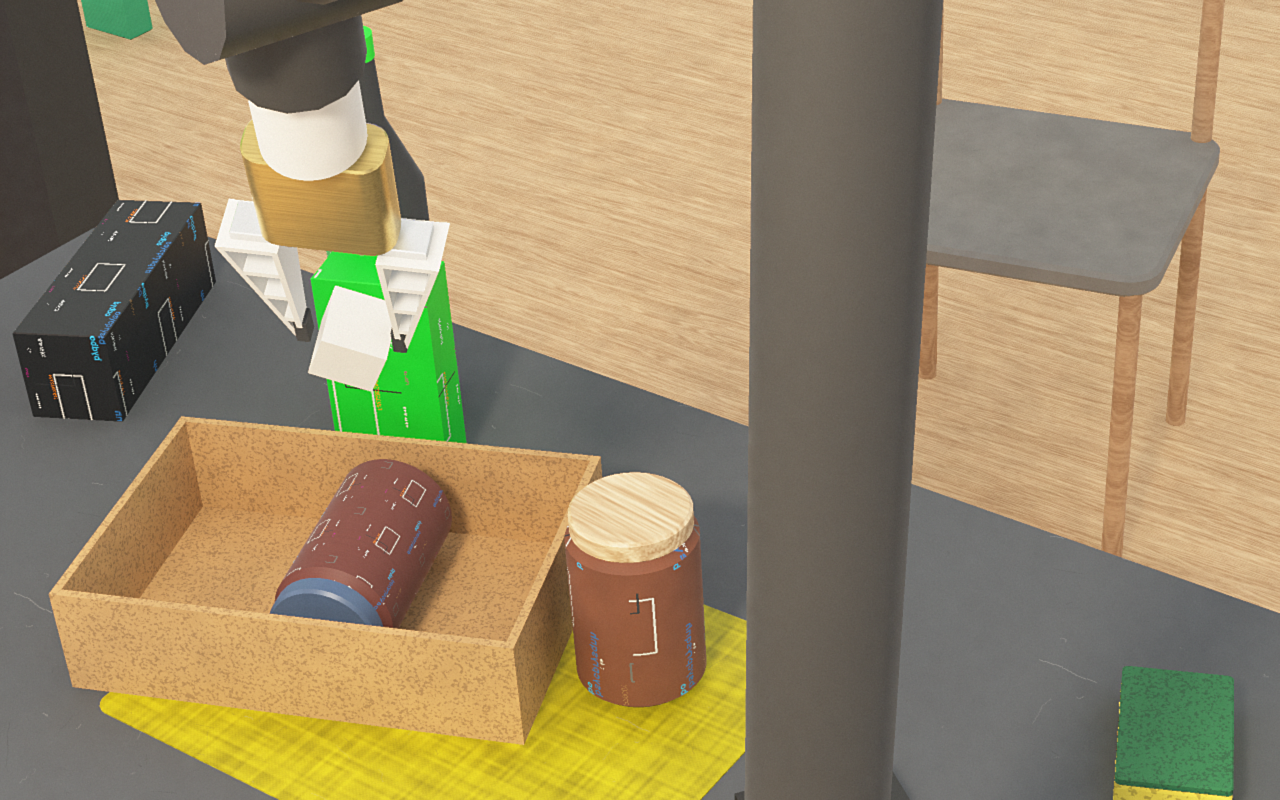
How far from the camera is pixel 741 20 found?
178.39 inches

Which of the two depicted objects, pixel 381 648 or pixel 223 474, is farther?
pixel 223 474

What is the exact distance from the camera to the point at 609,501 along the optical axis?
1315 millimetres

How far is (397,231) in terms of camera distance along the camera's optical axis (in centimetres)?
101.3

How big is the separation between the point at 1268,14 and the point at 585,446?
320.3 centimetres

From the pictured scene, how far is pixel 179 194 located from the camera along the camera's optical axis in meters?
4.017

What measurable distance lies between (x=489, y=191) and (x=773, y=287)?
10.759 ft

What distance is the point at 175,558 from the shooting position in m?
1.500

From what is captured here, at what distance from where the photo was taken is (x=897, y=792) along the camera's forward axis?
49.83 inches

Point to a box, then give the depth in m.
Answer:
(115, 311), 1.645 m

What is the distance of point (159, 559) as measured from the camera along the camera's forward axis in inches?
58.65

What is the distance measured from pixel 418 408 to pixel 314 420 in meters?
0.149

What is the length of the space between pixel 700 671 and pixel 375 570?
8.30 inches

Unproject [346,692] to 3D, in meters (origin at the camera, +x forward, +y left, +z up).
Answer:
(1.339, 0.179, -0.178)

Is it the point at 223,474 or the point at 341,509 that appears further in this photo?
the point at 223,474

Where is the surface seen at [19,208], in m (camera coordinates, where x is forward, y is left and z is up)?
(3.153, 0.890, 0.275)

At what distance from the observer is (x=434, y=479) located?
4.871 feet

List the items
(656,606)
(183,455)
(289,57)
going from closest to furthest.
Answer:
(289,57)
(656,606)
(183,455)
